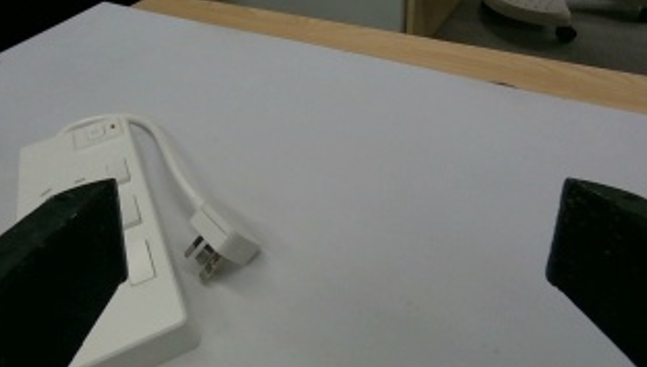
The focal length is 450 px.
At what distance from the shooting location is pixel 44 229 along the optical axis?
0.228 ft

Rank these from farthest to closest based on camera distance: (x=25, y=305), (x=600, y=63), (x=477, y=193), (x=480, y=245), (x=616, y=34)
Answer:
(x=616, y=34)
(x=600, y=63)
(x=477, y=193)
(x=480, y=245)
(x=25, y=305)

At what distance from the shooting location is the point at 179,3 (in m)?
0.650

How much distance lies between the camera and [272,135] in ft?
1.192

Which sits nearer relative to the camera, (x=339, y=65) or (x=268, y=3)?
(x=339, y=65)

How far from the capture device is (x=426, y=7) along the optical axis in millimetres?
1585

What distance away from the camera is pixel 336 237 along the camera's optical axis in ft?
0.931

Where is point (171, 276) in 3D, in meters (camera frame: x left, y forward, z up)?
(0.082, 0.239, -0.050)

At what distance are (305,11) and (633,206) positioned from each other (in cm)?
169.4

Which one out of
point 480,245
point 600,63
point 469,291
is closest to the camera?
point 469,291

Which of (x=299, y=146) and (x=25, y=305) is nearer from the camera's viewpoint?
(x=25, y=305)

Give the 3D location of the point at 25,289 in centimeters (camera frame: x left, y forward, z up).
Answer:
(4.3, 6.2, -1.5)

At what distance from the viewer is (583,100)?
1.310ft

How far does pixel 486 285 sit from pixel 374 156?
12.3 cm

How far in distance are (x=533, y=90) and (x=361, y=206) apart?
0.222 m

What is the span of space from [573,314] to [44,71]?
53.4cm

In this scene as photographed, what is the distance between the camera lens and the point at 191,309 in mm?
252

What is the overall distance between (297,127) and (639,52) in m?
1.638

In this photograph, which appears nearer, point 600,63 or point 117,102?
point 117,102

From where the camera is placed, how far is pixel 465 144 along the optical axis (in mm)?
341

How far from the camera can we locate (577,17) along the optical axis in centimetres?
176.4

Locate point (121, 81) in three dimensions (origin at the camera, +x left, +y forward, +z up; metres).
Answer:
(0.208, 0.446, 0.105)

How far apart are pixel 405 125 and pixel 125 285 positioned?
235mm
